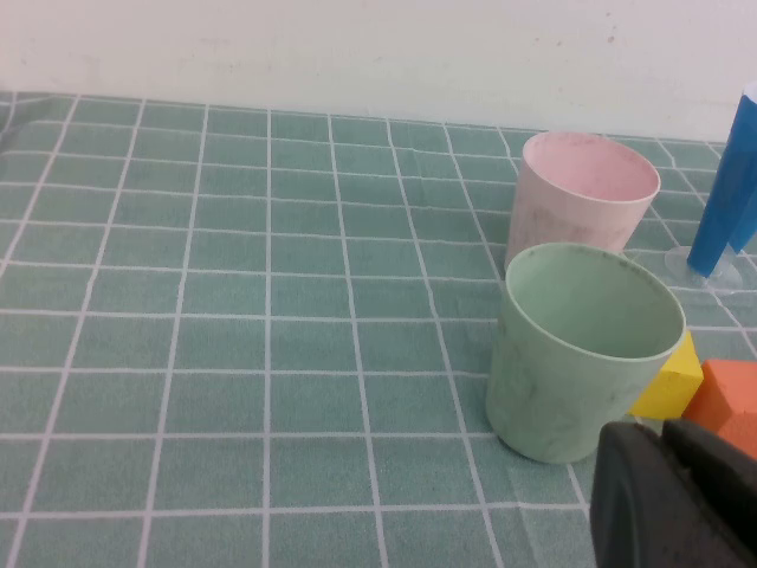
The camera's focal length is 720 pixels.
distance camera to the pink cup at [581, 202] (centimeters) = 40.2
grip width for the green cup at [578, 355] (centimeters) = 7.4
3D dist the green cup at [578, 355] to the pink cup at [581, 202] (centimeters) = 13.1
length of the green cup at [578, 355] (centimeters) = 10.7
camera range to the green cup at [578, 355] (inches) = 11.8
